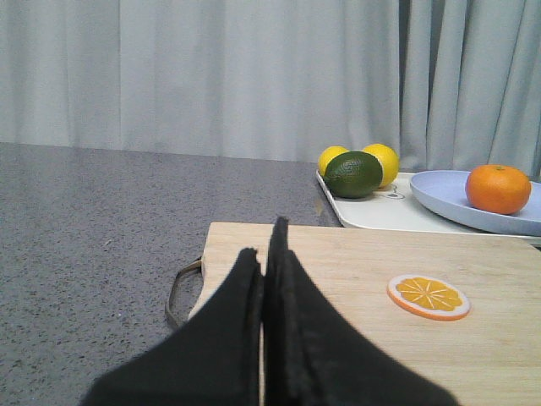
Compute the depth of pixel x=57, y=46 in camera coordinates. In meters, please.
Around 0.70 meters.
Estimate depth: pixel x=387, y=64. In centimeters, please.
Maybe 74 centimeters.
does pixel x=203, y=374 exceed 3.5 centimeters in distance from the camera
Yep.
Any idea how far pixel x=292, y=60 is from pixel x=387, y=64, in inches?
~7 inches
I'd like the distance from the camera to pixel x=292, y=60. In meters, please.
About 0.73 meters from the camera.
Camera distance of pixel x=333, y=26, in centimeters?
That's 72 centimeters.
